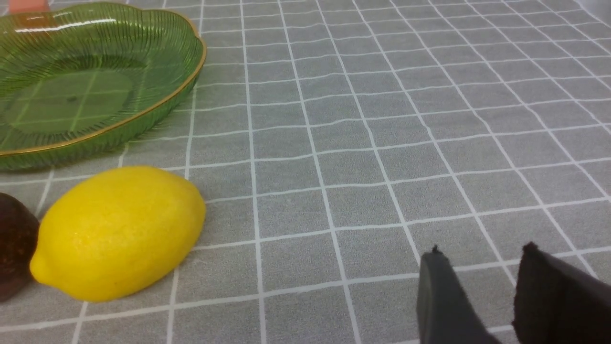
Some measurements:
The distance between the lens and the surface at x=75, y=41 is 44 centimeters.
The picture puts the surface at x=455, y=252 at a depth of 26 centimeters.
From the viewpoint of this photo, the surface at x=530, y=156 is 33 centimeters away.
From where the picture was taken, the surface at x=436, y=99 is about 39 centimeters away.
The distance from the camera to the surface at x=368, y=306 comes out to 24 centimeters.
